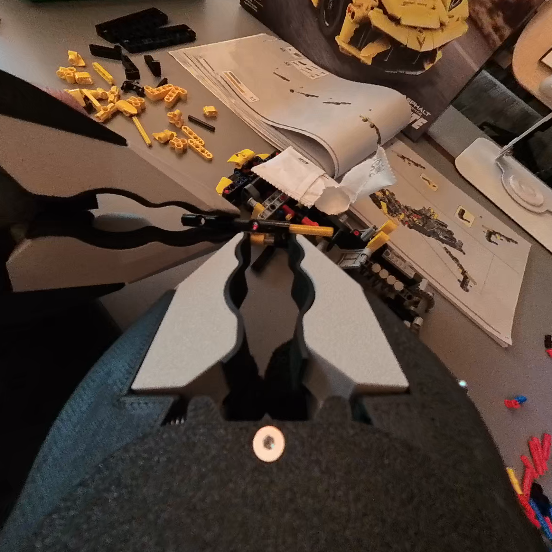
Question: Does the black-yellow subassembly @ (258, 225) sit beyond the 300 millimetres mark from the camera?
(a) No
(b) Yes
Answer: a

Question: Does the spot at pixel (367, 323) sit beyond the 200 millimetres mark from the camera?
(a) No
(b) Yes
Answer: a

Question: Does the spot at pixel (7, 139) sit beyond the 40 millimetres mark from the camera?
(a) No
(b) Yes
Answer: b

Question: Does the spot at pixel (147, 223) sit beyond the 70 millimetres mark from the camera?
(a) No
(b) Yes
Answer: b

